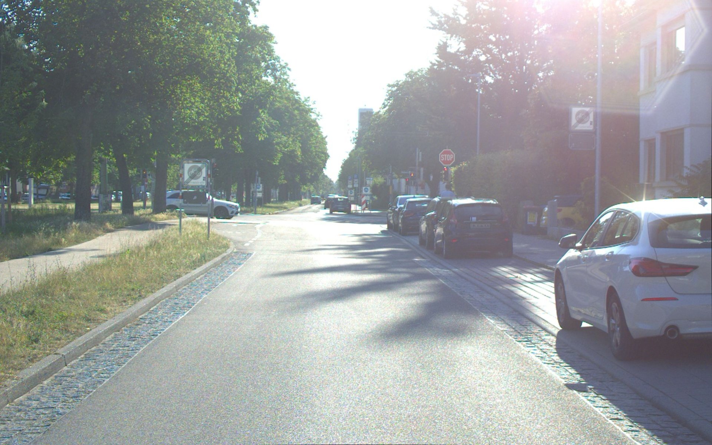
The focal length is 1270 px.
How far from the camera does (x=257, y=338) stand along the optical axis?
1288 cm

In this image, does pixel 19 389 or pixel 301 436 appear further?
pixel 19 389

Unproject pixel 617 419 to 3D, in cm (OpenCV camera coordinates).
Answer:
(184, 139, 883)

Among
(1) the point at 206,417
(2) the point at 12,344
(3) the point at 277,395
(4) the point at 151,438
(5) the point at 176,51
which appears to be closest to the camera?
(4) the point at 151,438

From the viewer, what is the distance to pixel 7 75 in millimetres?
37729

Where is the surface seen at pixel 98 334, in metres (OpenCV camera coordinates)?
(-2.54, 1.15, 12.61)

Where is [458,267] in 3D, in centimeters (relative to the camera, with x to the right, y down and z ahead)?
(220, 103, 2682)

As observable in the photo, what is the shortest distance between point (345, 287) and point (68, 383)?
10.0 meters

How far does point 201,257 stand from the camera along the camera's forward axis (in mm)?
24752

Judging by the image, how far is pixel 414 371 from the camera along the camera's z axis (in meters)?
10.7

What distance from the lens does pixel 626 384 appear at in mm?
10475

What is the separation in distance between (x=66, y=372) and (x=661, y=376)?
5.02 meters

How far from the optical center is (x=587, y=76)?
50.1 m

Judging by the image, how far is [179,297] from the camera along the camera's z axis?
697 inches

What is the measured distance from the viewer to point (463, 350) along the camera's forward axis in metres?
12.1

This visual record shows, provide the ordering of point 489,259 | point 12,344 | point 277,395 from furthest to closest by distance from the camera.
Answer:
point 489,259 > point 12,344 > point 277,395

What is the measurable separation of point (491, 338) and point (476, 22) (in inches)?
2130

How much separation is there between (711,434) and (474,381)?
2.38m

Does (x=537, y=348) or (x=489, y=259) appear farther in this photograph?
(x=489, y=259)

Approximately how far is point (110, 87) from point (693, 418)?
112 ft

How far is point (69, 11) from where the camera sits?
3672cm

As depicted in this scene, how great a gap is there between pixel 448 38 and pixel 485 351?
55.9m

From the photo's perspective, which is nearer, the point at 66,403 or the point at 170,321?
the point at 66,403
